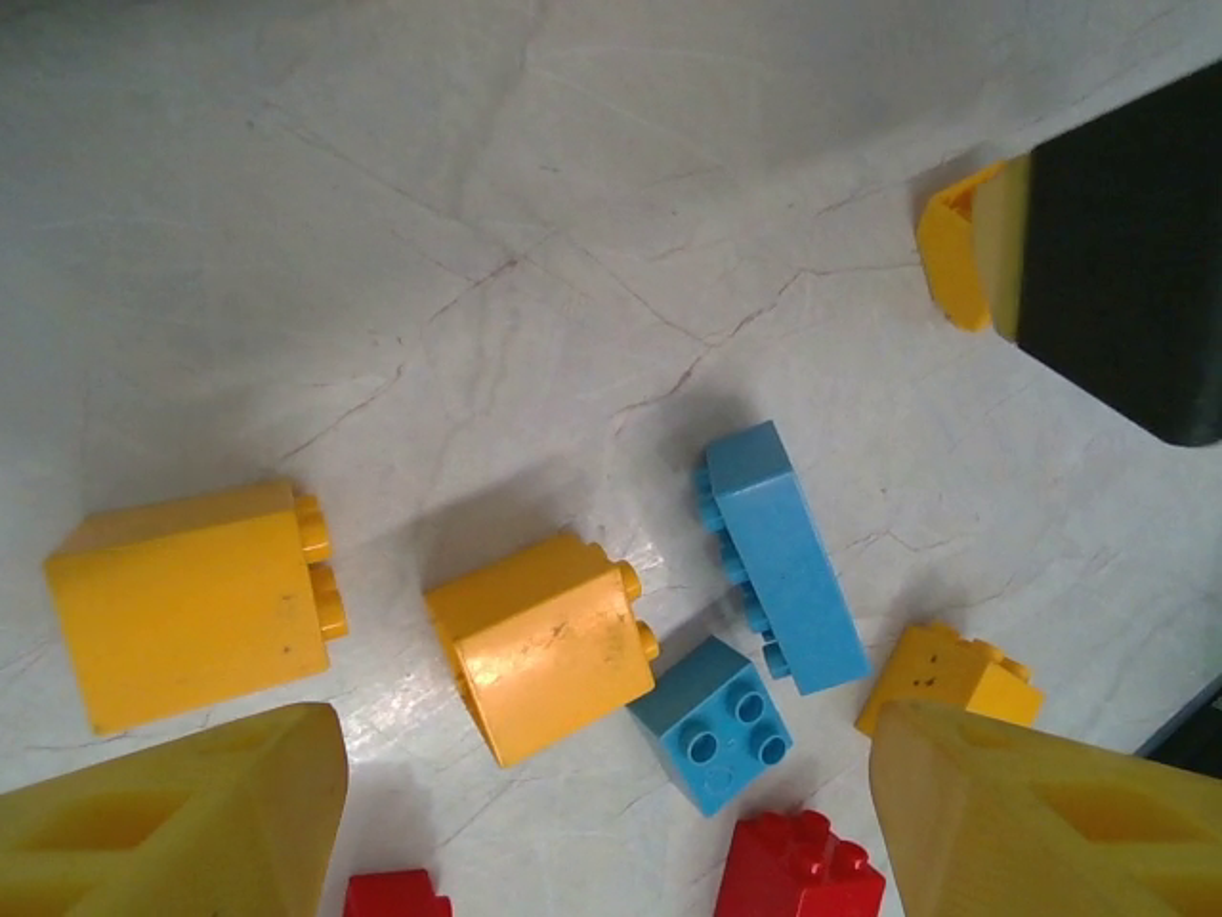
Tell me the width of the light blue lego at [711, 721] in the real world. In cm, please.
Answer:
3.2 cm
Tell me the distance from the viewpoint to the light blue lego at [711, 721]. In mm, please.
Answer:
193 mm
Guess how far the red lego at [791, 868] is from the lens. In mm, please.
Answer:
207 mm
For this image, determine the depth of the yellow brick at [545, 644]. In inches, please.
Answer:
6.1 in
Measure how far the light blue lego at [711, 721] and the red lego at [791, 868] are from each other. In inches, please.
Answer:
2.1 in
